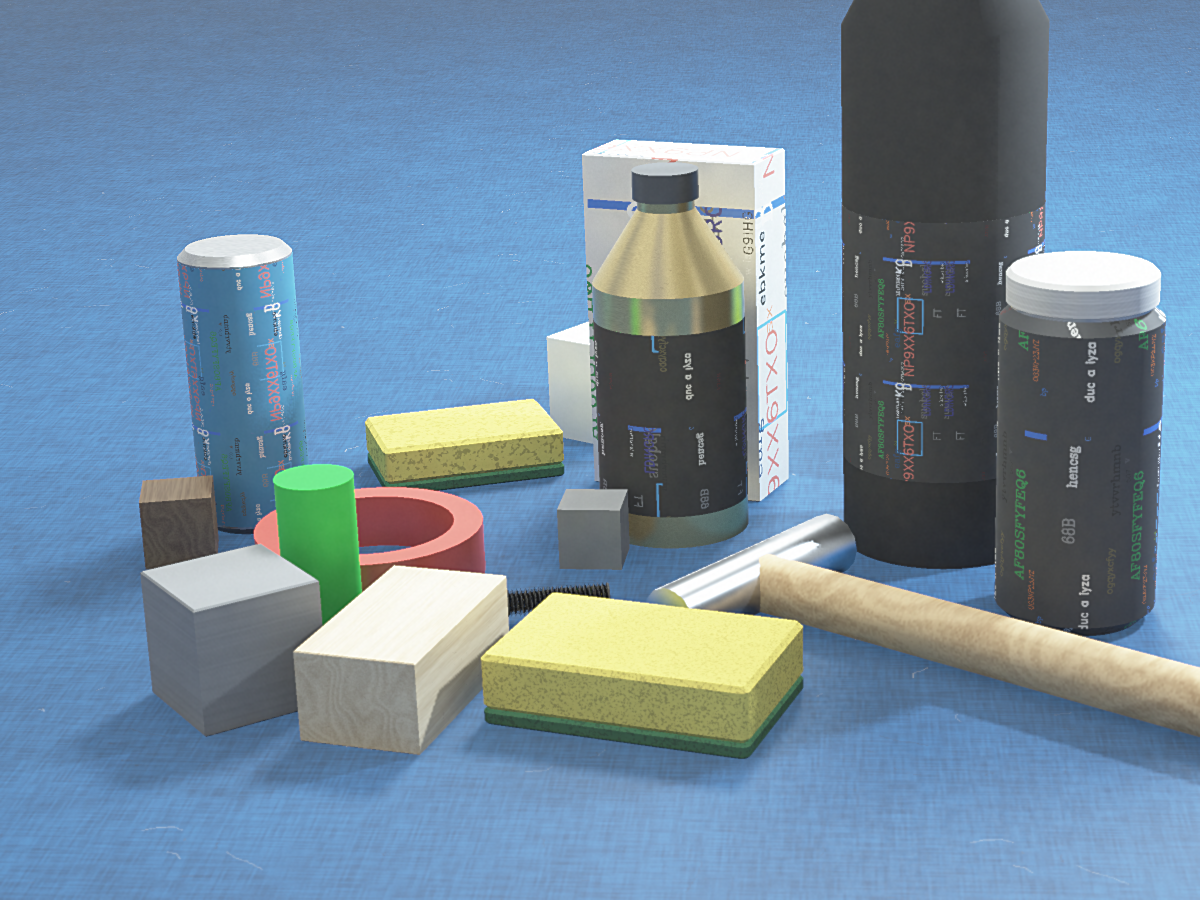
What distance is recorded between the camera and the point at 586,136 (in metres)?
2.06

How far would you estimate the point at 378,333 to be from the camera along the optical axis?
145.9 cm

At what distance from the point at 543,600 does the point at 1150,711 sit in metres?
0.26

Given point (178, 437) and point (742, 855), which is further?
point (178, 437)

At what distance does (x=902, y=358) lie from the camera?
1021 mm

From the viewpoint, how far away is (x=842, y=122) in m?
1.02

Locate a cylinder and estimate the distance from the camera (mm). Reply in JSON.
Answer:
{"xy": [321, 530], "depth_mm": 958}

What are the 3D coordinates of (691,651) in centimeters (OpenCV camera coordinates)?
(3.4, 7.6, 89.4)

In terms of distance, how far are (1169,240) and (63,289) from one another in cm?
74.7

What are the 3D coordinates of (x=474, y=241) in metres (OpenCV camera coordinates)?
(-0.089, -0.148, 1.689)

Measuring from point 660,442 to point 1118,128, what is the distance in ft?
3.47

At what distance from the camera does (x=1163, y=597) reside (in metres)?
1.00

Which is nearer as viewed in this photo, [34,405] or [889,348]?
[889,348]

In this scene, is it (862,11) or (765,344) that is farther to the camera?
(765,344)

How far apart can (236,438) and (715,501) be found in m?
0.22

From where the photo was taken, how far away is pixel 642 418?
1066 millimetres

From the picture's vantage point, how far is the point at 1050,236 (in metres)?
1.64

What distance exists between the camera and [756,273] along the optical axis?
1.10 meters
